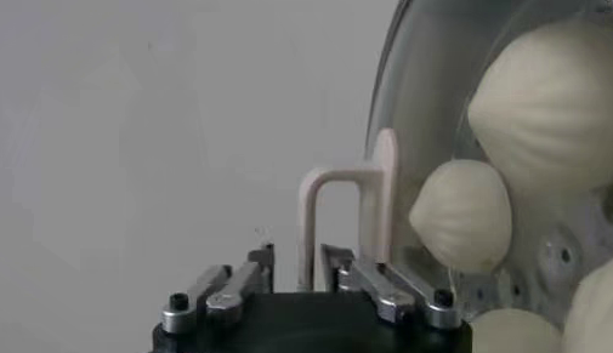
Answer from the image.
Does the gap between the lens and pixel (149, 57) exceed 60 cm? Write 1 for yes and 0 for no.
0
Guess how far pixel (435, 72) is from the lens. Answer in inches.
11 in
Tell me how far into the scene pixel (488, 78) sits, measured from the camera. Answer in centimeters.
20 cm
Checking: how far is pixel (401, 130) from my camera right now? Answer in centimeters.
32 cm
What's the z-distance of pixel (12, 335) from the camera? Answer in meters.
0.52 m
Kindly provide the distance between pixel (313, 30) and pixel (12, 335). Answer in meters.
0.57 m
